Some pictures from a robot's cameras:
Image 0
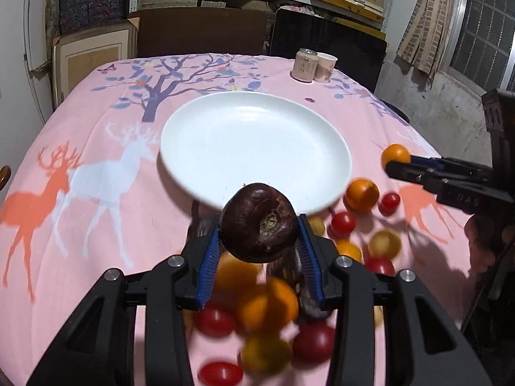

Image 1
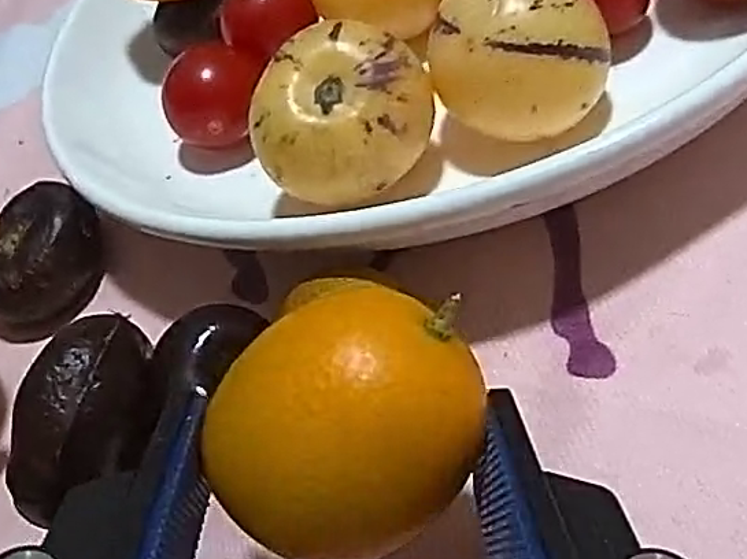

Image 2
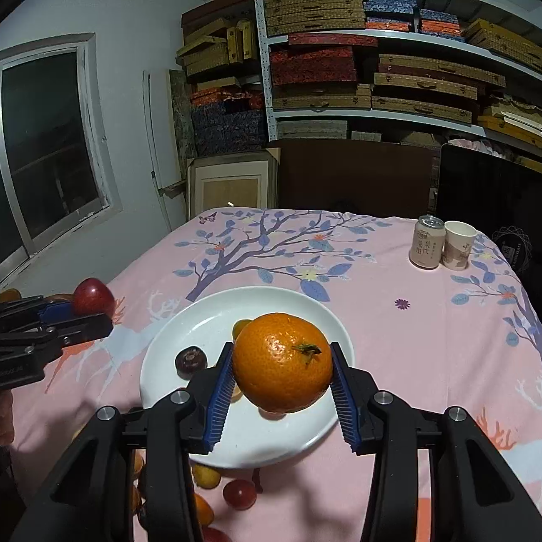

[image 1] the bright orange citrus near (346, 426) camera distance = 11 centimeters
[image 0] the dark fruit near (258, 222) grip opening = 4 centimeters
